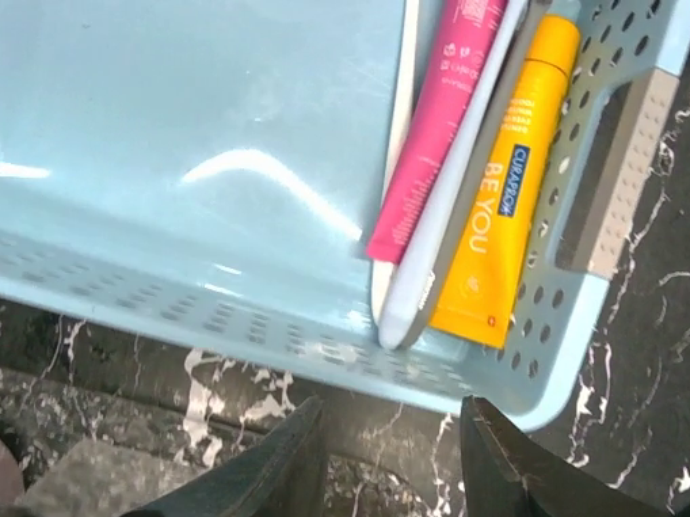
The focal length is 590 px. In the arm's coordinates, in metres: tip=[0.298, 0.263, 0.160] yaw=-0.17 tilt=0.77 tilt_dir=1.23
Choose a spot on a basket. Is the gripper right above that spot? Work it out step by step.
Basket: pixel (103, 156)
Spot straight below the gripper: (346, 356)
Offset right in the picture: about -0.099 m
Offset up in the picture: about 0.081 m
Picture right, in the arm's axes = (cos(yaw), sin(yaw)) = (cos(-0.17), sin(-0.17)) = (0.986, -0.169)
Picture up, in the arm's axes = (-sin(yaw), cos(yaw)) = (0.169, 0.986)
Move = offset right * picture right + offset up * picture up = -0.099 * (0.986, -0.169) + 0.081 * (0.169, 0.986) = (-0.084, 0.097) m
New position = tip + move = (0.298, 0.263) + (-0.084, 0.097) = (0.214, 0.360) m
Distance to move = sqrt((-0.084)^2 + 0.097^2) = 0.128 m
Lined up (within 0.02 m)? 0.128 >= 0.02, so no
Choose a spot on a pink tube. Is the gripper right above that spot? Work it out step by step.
Pink tube: pixel (427, 135)
Spot straight below the gripper: (346, 356)
Offset right in the picture: about 0.040 m
Offset up in the picture: about 0.090 m
Picture right, in the arm's axes = (cos(yaw), sin(yaw)) = (cos(-0.17), sin(-0.17)) = (0.986, -0.169)
Picture up, in the arm's axes = (-sin(yaw), cos(yaw)) = (0.169, 0.986)
Move = offset right * picture right + offset up * picture up = 0.040 * (0.986, -0.169) + 0.090 * (0.169, 0.986) = (0.055, 0.082) m
New position = tip + move = (0.298, 0.263) + (0.055, 0.082) = (0.353, 0.345) m
Distance to move = sqrt(0.055^2 + 0.082^2) = 0.099 m
Lined up (within 0.02 m)? 0.099 >= 0.02, so no
